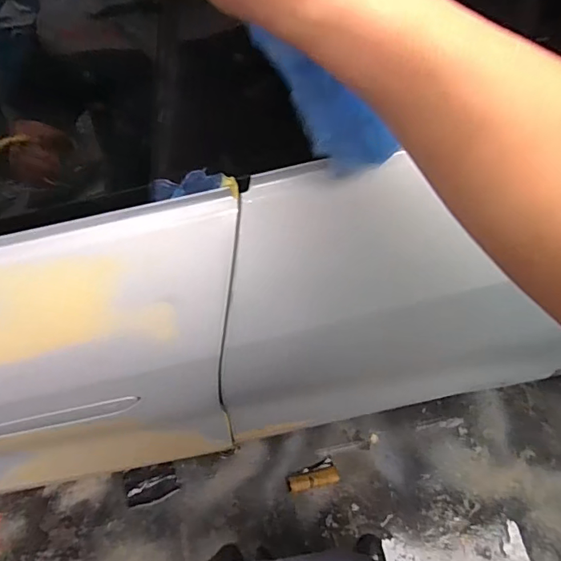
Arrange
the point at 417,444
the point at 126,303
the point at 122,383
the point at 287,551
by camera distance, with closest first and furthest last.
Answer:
the point at 126,303 → the point at 122,383 → the point at 287,551 → the point at 417,444

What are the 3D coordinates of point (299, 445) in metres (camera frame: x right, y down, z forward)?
(0.058, 0.491, 1.349)

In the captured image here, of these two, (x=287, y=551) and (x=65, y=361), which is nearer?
(x=65, y=361)

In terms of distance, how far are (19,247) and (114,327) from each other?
10.7 centimetres

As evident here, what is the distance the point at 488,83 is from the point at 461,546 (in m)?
1.402

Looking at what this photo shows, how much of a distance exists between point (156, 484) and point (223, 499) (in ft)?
0.633

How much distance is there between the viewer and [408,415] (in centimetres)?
138.5

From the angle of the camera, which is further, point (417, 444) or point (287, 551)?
point (417, 444)

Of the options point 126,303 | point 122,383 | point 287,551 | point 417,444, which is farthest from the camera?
point 417,444

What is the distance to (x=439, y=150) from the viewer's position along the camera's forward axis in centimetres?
20.8

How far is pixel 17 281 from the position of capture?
407 mm

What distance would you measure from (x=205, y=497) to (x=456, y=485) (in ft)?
2.373

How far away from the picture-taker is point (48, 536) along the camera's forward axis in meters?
1.258

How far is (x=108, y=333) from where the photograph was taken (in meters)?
0.438

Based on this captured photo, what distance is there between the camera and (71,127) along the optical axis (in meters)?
0.731

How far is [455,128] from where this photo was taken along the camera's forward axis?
198 mm

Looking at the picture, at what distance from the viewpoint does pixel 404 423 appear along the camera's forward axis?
1.372 metres

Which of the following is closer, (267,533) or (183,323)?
(183,323)

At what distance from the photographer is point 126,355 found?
448mm

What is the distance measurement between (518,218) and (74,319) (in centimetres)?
38.3

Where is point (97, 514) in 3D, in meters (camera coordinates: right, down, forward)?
(-0.504, 0.645, 1.258)

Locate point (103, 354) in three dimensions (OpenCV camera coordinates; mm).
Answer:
(-173, 73, 447)

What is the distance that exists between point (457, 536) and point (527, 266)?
132.1 cm
